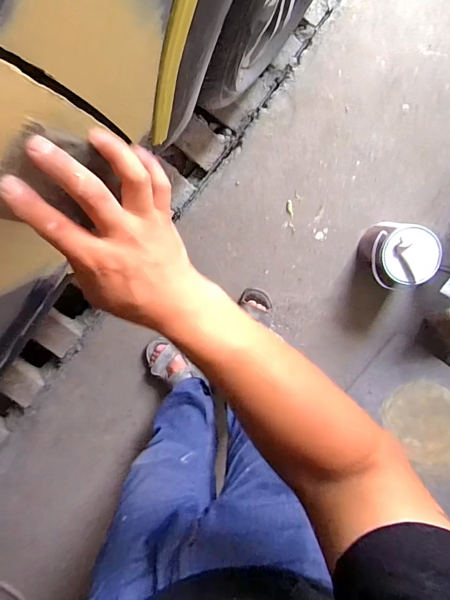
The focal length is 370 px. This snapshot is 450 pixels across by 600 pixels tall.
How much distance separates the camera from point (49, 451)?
4.062ft

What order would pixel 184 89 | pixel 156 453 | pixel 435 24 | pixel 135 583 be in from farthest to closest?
pixel 435 24, pixel 156 453, pixel 135 583, pixel 184 89

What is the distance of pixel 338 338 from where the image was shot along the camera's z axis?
1191mm

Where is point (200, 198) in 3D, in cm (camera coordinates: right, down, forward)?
(-7.3, -31.0, 106.9)

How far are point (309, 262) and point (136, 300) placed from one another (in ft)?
2.950

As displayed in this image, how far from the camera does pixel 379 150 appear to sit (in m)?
1.032

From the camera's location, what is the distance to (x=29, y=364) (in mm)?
1223

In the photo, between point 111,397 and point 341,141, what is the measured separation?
1.085 metres

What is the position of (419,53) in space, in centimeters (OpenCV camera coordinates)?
(54.9, -69.7, 95.3)

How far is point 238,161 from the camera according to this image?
1041 millimetres

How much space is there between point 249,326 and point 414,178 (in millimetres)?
976

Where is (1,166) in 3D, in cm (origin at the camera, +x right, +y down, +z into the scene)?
(-14.4, -8.7, 22.7)

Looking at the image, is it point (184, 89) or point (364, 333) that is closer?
point (184, 89)

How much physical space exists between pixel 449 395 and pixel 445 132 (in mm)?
720

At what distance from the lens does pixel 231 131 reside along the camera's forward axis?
41.69 inches

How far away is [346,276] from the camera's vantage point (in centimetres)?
113.3

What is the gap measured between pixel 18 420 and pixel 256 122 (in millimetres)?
1163

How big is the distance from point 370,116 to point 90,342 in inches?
43.04

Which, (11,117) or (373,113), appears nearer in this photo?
(11,117)

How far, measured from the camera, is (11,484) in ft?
4.175

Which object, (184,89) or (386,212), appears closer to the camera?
(184,89)

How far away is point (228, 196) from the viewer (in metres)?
1.052

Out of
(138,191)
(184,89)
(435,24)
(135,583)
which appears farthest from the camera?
(435,24)
